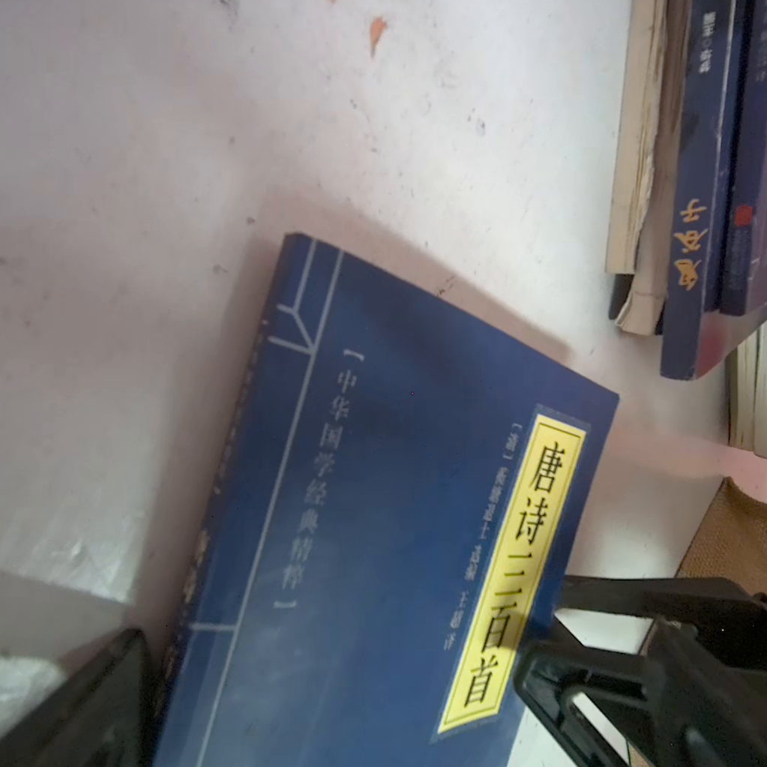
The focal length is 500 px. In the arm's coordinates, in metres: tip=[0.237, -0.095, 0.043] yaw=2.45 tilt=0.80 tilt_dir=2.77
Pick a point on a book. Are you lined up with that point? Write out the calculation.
Book: at (372, 554)
Going straight down, the gripper lands at: (312, 591)
Offset right in the image ~ 0.016 m
Offset up in the image ~ 0.003 m
Image right, in the arm's axes = (cos(yaw), sin(yaw)) = (cos(2.45), sin(2.45)) = (-0.770, 0.638)
Image up, in the arm's axes = (-sin(yaw), cos(yaw)) = (-0.638, -0.770)
Move = offset right * image right + offset up * image up = 0.016 * (-0.770, 0.638) + 0.003 * (-0.638, -0.770) = (-0.014, 0.008) m
Target = tip + move = (0.237, -0.095) + (-0.014, 0.008) = (0.223, -0.087) m
Length of the move = sqrt((-0.014)**2 + 0.008**2) = 0.016 m
Lined up (within 0.02 m)? 0.016 < 0.02, so yes
